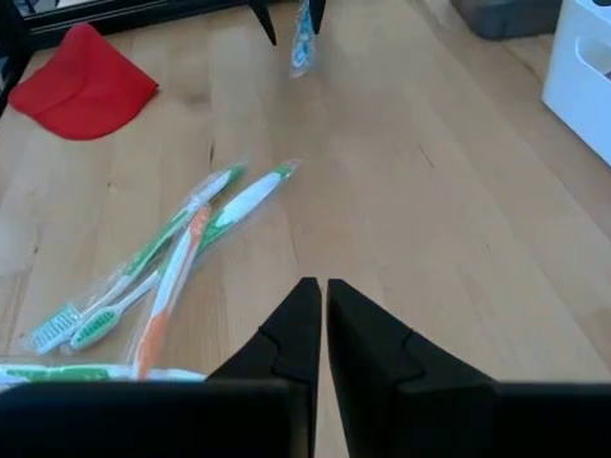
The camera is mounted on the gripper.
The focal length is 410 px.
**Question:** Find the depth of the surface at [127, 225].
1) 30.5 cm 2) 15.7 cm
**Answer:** 1

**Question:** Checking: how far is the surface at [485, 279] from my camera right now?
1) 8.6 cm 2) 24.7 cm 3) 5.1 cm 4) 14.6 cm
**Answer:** 2

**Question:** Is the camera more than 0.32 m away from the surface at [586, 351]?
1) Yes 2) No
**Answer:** 2

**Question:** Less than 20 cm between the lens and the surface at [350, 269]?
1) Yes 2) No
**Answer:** 2

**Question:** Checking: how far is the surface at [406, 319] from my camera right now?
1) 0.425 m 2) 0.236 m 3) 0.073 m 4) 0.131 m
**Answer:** 2

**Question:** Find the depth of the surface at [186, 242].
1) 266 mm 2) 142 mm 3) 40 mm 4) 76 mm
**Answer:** 1

